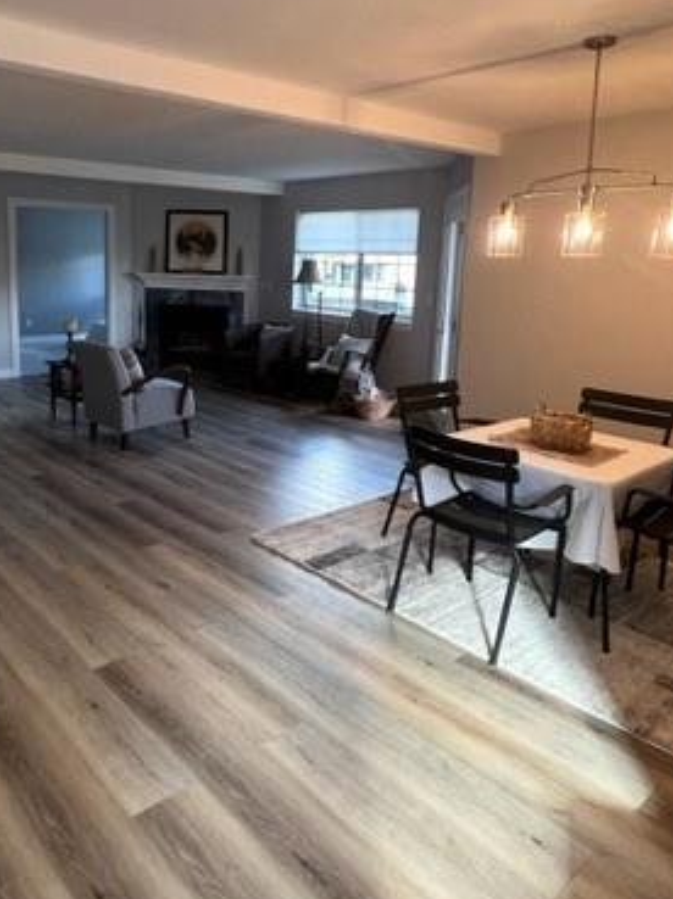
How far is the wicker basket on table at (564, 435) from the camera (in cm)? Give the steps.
Edge pixels: (528, 431), (592, 431)
Real span ≈ 28.9 cm
Apparent span = 592 − 528 = 64 px
Focal length ≈ 690 px
Distance = focal length × real span / apparent span = 690 × 28.9 / 64 = 311.6 cm
